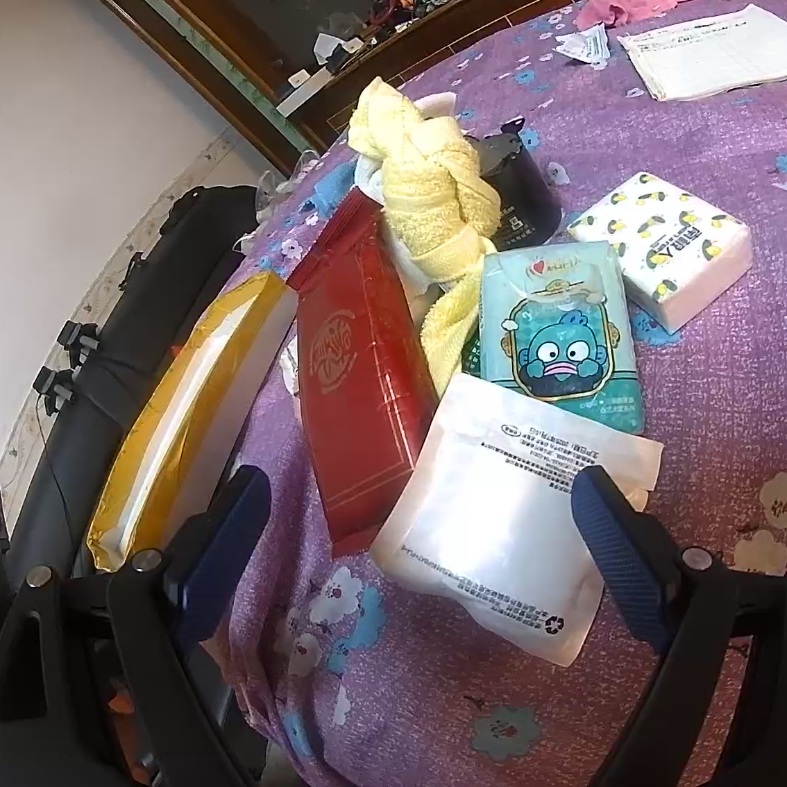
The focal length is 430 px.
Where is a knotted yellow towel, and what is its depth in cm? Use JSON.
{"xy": [441, 209], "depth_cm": 18.7}
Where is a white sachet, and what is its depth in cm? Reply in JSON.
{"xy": [479, 528], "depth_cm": 12.3}
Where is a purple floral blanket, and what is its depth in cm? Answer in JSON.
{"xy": [325, 660], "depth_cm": 14.4}
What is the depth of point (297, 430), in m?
0.271
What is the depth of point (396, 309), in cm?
18.9
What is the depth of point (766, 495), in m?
0.094
